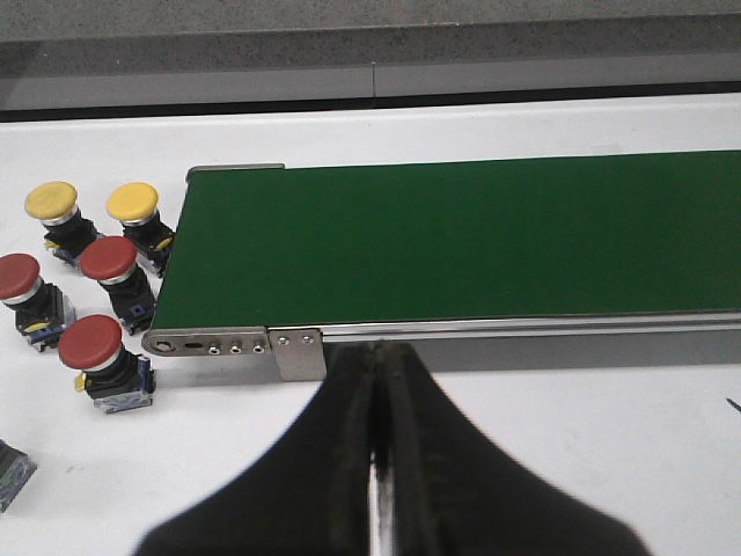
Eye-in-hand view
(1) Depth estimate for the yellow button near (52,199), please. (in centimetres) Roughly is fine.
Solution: It's roughly 44 cm from the lens.
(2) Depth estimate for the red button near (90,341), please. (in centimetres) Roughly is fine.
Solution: It's roughly 36 cm from the lens.
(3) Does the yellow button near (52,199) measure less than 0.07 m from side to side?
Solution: Yes.
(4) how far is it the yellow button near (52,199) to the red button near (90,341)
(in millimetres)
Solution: Somewhere around 142 mm.
